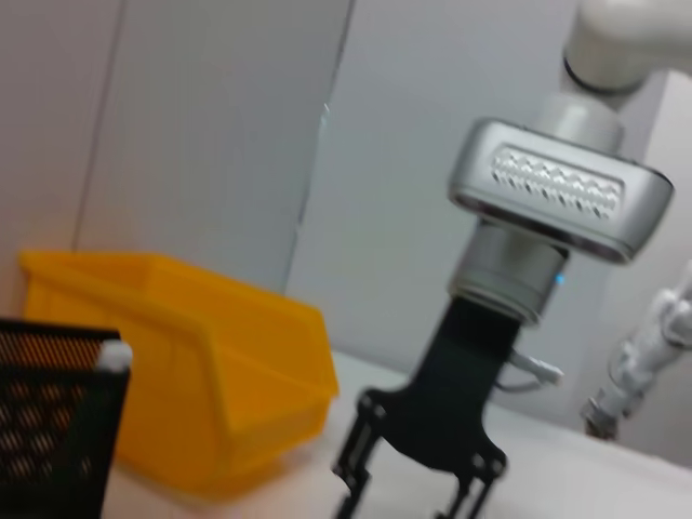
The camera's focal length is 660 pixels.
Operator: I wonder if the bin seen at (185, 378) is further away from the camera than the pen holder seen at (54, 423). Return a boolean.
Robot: true
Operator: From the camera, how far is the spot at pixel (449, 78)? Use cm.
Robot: Looks like 83.8 centimeters.
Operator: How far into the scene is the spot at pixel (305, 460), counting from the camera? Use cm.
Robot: I'd say 53.1 centimeters.
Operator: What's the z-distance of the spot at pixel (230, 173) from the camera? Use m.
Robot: Close to 0.725 meters.
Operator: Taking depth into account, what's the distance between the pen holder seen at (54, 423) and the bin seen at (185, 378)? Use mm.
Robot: Close to 111 millimeters.
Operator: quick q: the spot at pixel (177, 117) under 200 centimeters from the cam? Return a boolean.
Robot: true
